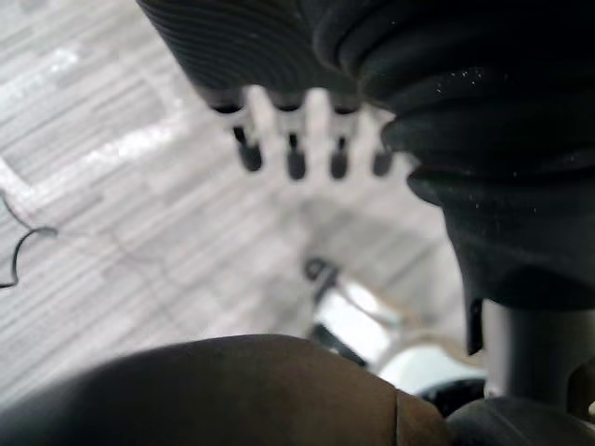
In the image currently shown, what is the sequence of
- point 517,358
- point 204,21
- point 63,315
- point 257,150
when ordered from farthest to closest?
point 63,315, point 257,150, point 517,358, point 204,21

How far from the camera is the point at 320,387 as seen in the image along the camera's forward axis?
3.28 inches

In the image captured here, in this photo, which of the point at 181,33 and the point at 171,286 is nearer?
the point at 181,33

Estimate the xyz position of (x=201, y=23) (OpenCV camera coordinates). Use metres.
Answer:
(-0.025, -0.049, 0.066)

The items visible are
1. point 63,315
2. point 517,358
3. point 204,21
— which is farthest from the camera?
point 63,315

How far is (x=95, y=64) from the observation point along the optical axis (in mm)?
616

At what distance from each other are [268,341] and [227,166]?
55.9 centimetres

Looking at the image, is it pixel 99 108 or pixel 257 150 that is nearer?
pixel 257 150

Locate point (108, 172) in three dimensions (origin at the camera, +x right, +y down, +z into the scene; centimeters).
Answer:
(-41.4, -12.3, 58.3)

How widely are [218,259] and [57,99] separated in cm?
49.5

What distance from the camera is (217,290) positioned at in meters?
0.562

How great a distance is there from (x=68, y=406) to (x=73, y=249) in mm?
634

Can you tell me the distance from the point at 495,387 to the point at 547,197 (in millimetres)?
73

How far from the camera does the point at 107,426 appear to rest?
6.5 cm

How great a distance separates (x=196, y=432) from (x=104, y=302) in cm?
61.0

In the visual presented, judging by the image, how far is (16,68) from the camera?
1.988ft

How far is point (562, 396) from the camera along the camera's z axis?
8.6 centimetres

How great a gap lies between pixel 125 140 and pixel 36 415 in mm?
650

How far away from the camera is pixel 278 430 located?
2.89 inches

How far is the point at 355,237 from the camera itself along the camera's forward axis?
592 millimetres

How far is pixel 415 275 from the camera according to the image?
0.578 meters

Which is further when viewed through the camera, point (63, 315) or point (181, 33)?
point (63, 315)

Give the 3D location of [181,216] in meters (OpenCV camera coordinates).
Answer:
(-0.260, -0.030, 0.582)
